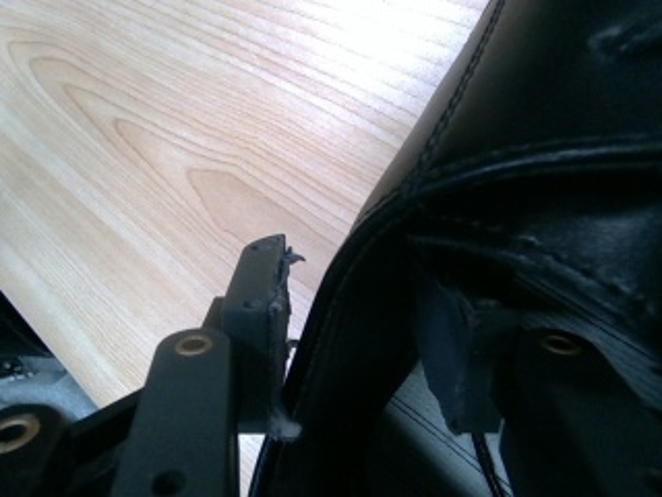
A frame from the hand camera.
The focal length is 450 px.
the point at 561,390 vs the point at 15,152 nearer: point at 561,390
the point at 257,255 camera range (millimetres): 94
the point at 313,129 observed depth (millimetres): 176
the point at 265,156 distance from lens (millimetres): 185
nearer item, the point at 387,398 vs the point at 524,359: point at 524,359
